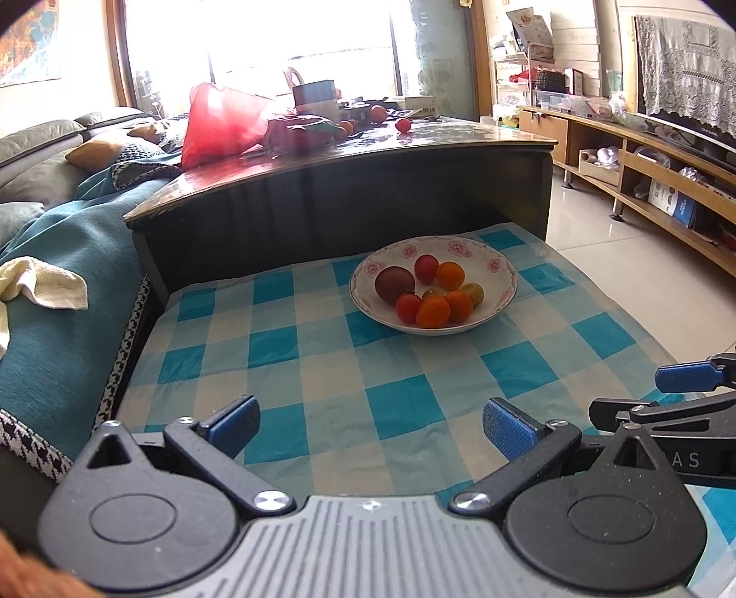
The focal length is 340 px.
camera range to the spot at pixel <100, 312>: 0.296 m
the spot at pixel <526, 143> distance from lens: 0.414 m
the spot at pixel <382, 395> to the spot at pixel <526, 143> straight line: 0.408 m
the spot at pixel <470, 167> depth from viewpoint: 0.439 m
farther item, the spot at pixel <200, 155> vs the spot at pixel <201, 444>: the spot at pixel <200, 155>
3D dist the spot at pixel <201, 444> to the spot at pixel <200, 155>: 0.769 m
